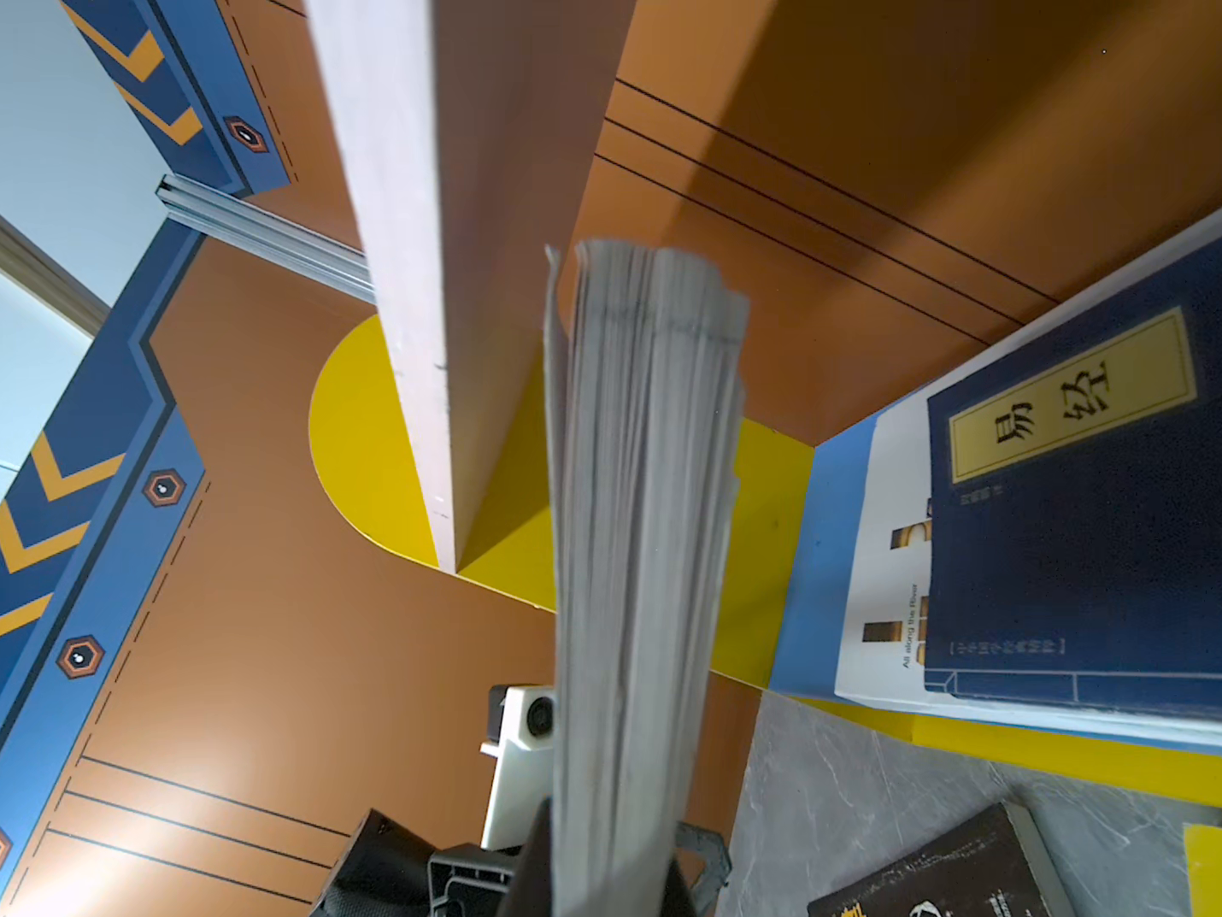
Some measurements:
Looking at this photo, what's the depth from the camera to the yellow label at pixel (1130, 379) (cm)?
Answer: 19.2 centimeters
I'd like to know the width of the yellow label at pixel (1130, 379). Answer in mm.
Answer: 29 millimeters
